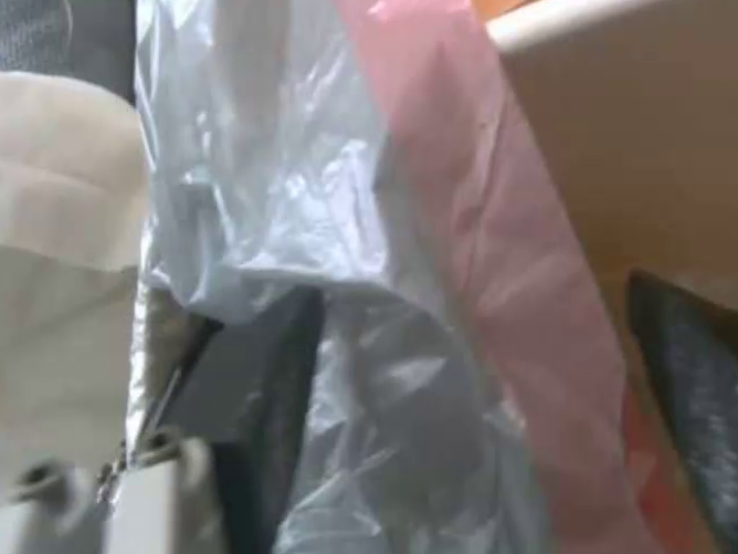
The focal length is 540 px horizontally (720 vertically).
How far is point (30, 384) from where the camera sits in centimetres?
34.4

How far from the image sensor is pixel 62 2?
1.764 feet

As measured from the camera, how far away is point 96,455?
0.367 meters

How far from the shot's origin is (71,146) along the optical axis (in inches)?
13.19

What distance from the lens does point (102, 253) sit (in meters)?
0.343

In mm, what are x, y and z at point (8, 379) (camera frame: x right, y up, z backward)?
(-210, -46, -337)

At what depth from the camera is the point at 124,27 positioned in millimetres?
578

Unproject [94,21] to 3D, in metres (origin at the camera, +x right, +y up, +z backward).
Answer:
(-0.264, 0.186, -0.555)

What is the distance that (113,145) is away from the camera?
0.354 m

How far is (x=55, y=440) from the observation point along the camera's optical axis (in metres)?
0.355

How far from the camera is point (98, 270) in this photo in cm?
34.3
